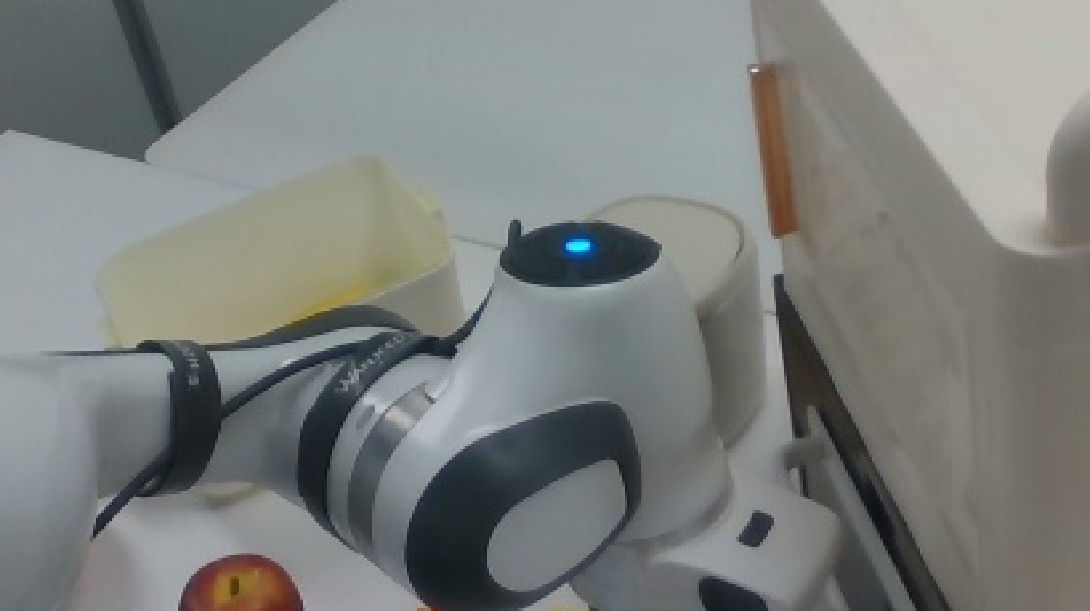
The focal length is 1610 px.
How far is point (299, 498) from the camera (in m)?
0.722
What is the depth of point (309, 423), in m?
0.706
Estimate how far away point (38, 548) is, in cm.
52.8
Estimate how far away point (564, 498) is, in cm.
65.1
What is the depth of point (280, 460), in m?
0.722
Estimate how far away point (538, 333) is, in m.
0.663
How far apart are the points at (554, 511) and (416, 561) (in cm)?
5.9
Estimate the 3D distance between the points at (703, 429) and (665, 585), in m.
0.073
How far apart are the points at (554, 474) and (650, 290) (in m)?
0.088
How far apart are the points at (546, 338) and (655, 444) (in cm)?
7.4
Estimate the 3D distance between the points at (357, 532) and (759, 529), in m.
0.185
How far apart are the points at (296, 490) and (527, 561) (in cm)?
12.1
